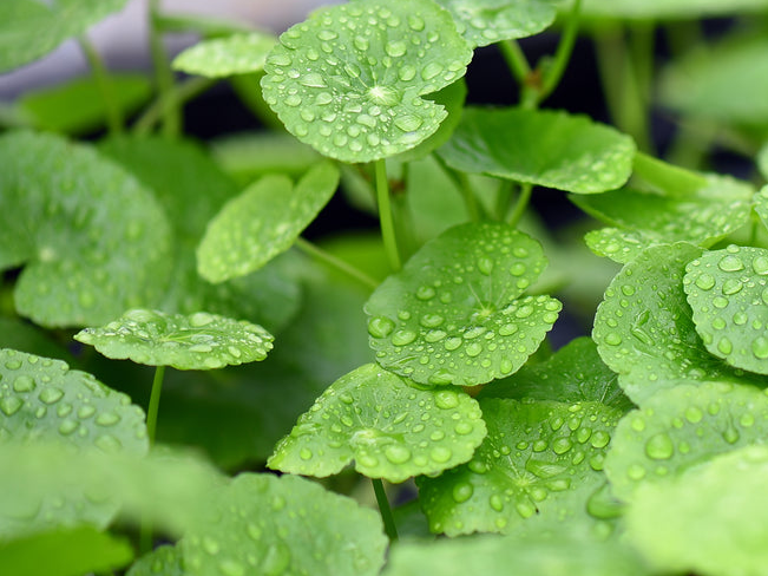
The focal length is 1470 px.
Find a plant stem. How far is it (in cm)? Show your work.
Location: (386, 216)
Endpoints: (378, 159), (395, 273)
Apparent size = √((395 - 378)² + (273 - 159)²) = 115 px
Physical size ≈ 1.6 cm
Depth = focal length × physical size / apparent size = 1470 × 1.6 / 115 = 20.5 cm
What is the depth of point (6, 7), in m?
0.24
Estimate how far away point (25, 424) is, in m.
0.18
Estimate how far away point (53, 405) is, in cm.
18.2
